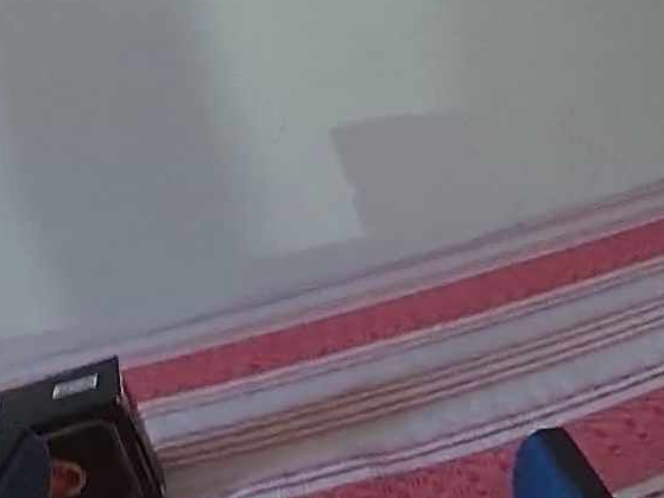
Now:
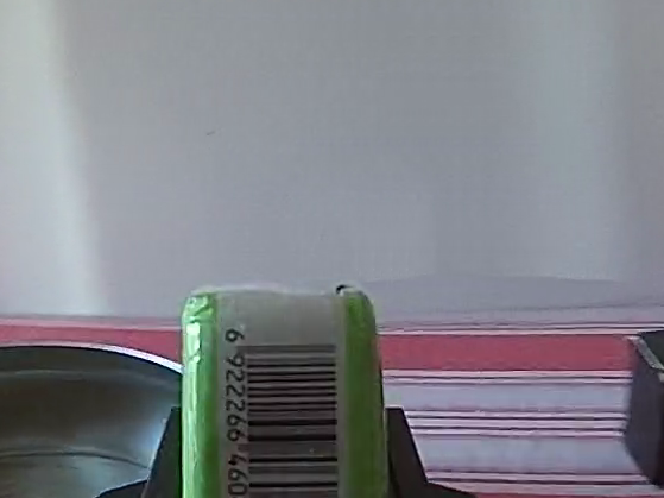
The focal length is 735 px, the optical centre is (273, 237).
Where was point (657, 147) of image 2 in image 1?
[71, 192]
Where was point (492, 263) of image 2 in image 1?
out of view
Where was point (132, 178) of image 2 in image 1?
out of view
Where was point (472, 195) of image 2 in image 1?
out of view
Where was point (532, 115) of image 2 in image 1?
out of view
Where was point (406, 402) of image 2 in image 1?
out of view
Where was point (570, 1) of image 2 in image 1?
out of view
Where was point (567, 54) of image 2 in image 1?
out of view
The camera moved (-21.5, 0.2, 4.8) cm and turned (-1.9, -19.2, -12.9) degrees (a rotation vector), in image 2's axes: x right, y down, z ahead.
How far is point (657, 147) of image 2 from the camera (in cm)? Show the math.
In image 1: (71, 192)
Lens distortion: too large to triangulate
Depth: about 43.6 cm
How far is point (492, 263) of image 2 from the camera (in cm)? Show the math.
In image 1: out of view, so can't triangulate
Depth: about 49.0 cm
